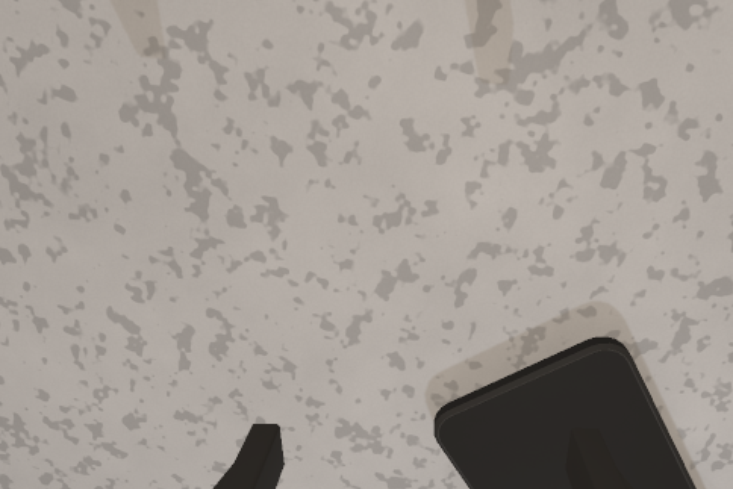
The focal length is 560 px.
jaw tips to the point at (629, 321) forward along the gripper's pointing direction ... 0.050 meters
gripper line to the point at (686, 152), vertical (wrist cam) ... 0.073 meters up
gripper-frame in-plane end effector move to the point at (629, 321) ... 0.070 meters right / 0.016 meters up
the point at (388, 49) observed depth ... 0.159 meters
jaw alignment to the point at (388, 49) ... 0.011 meters left / 0.100 meters up
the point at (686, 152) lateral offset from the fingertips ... 0.077 meters right
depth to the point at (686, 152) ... 0.166 meters
